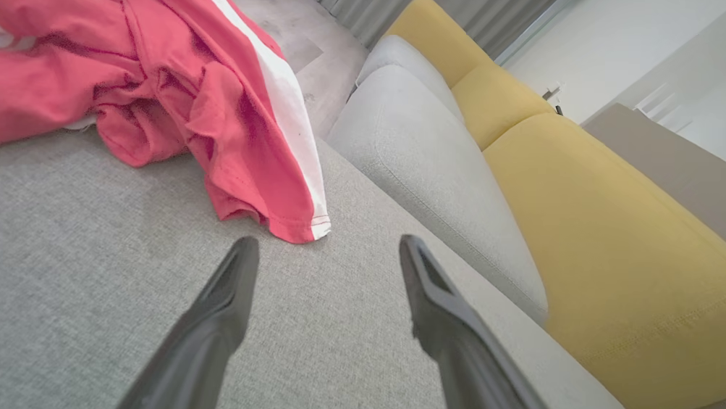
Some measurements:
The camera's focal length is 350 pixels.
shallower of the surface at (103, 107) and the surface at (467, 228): The surface at (103, 107).
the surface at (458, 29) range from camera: 107 inches.
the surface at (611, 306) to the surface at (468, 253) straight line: 13 inches.
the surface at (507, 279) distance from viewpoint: 29 inches.
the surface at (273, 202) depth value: 9 inches.
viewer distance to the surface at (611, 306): 30 inches.
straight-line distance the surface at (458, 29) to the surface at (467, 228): 98 inches.
